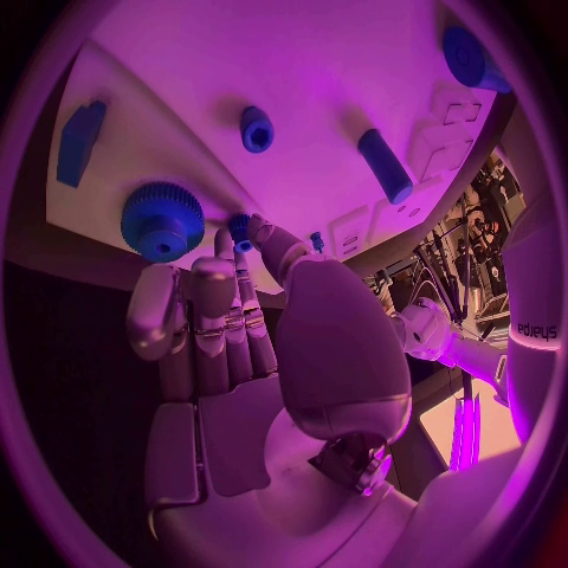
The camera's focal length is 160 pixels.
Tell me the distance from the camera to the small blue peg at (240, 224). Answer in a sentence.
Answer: In this image, the depth of the small blue peg at (240, 224) is roughly 119 millimetres.
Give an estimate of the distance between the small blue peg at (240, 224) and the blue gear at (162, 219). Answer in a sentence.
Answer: The small blue peg at (240, 224) and the blue gear at (162, 219) sit about 58 millimetres from each other.
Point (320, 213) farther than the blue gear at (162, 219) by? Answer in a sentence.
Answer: Subtracting the depth of the blue gear at (162, 219) from that of point (320, 213) gives 73 millimetres.
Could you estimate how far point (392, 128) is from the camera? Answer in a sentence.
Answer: The z-distance from the camera to point (392, 128) is 69 millimetres.
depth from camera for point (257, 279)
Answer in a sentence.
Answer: Measured from the camera, point (257, 279) is 252 millimetres away.
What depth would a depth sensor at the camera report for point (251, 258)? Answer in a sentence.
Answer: As far as I can tell, point (251, 258) is 187 millimetres from the camera.
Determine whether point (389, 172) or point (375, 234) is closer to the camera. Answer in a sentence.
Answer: In the depth comparison of point (389, 172) and point (375, 234), the closer one is point (389, 172).
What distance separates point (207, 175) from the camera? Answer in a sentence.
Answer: From where the picture was taken, point (207, 175) is about 83 millimetres away.
